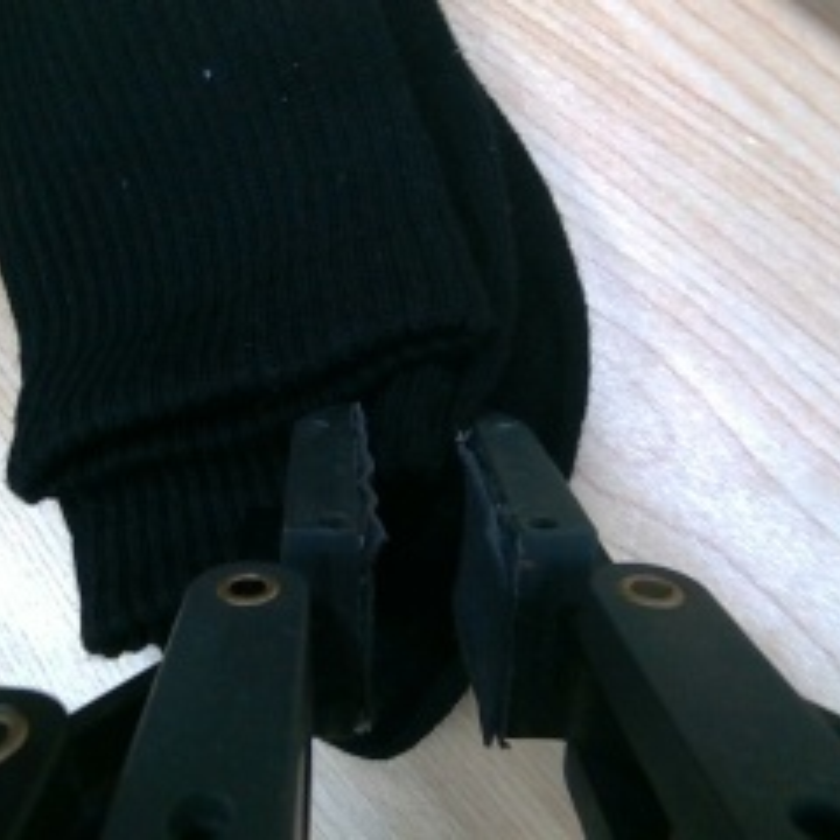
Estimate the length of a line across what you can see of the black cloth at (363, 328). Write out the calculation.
Actual span ~ 8.2 cm
Edge pixels: (18, 409), (577, 279)
Span in the image = sqrt((577 - 18)**2 + (409 - 279)**2) = 574 px
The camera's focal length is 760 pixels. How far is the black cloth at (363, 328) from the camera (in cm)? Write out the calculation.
Distance = focal length * actual span / span in the image = 760 * 8.2 / 574 = 10.9 cm
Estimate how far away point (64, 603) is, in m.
0.14
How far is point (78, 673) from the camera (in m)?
0.13
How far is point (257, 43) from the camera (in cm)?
11.1
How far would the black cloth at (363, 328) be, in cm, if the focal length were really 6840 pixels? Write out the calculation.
Distance = focal length * actual span / span in the image = 6840 * 8.2 / 574 = 97.7 cm
